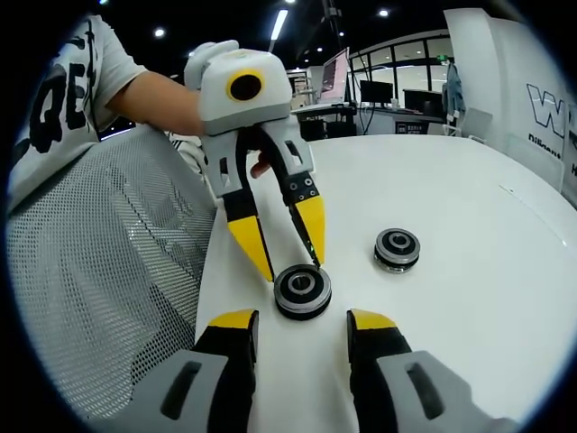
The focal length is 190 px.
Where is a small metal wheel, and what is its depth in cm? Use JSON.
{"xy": [303, 292], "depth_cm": 12.3}
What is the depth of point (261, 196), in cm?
29.9
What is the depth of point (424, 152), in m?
0.41
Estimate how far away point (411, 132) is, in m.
1.66
